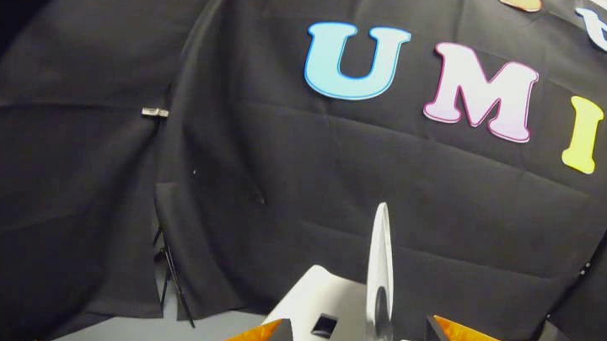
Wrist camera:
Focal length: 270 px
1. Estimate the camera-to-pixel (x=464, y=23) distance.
27.3 in
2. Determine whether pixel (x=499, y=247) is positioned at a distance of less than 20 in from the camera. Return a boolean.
false
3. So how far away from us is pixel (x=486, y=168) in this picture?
29.0 in
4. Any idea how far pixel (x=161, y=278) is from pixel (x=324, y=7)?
62.5 in
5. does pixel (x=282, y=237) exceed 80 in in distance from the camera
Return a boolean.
false
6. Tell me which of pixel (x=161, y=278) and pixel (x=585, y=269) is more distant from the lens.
pixel (x=161, y=278)
